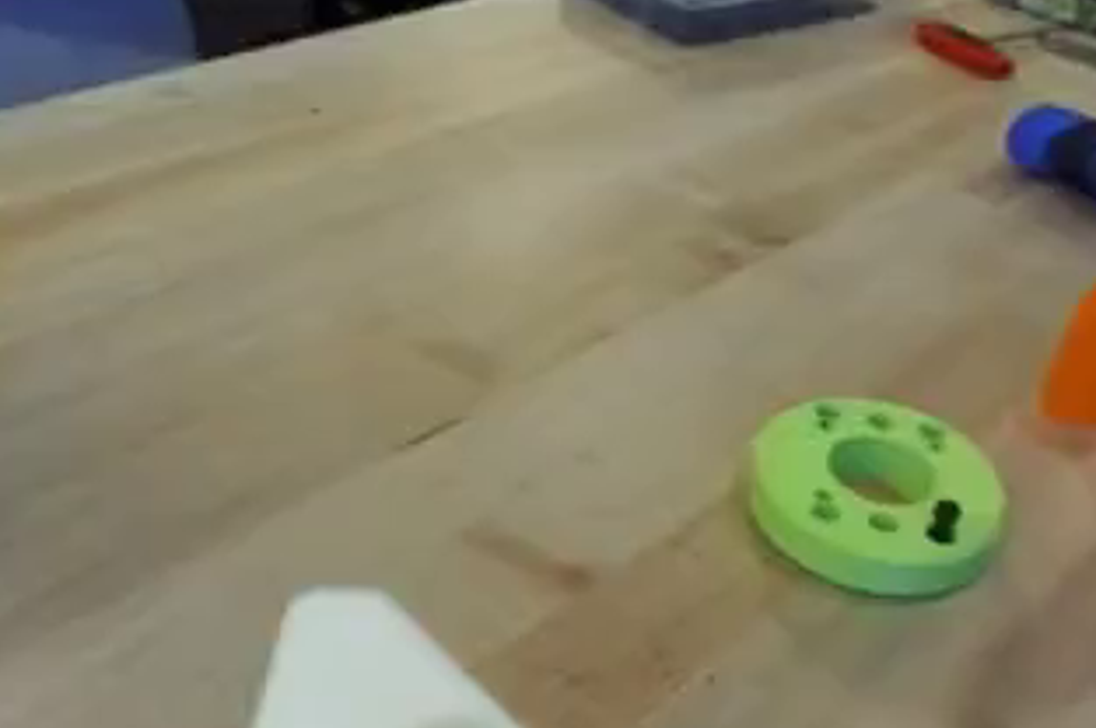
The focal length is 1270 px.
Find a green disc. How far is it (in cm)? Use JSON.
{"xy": [877, 488], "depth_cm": 45.5}
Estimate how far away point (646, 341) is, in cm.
52.1
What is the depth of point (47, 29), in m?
1.500
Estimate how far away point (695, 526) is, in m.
0.434
